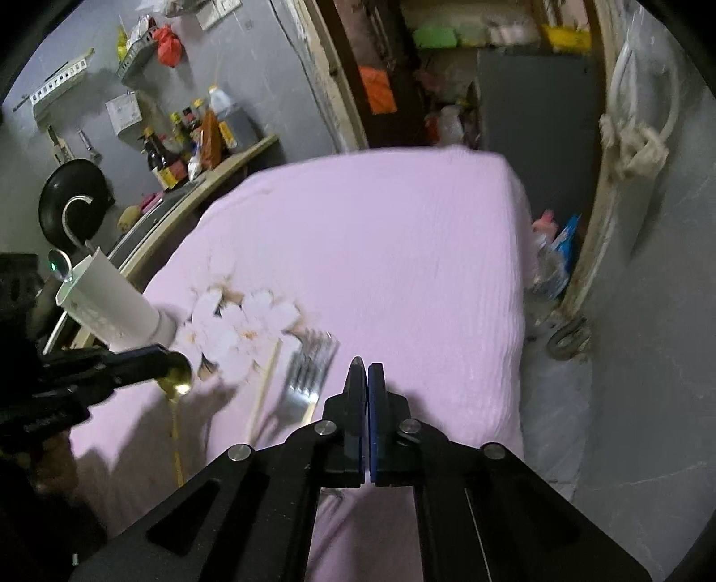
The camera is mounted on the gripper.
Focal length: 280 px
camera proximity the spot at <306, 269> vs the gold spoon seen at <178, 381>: gold spoon seen at <178, 381>
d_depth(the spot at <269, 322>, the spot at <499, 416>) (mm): 89
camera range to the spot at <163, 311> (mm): 260
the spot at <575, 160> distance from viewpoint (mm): 676
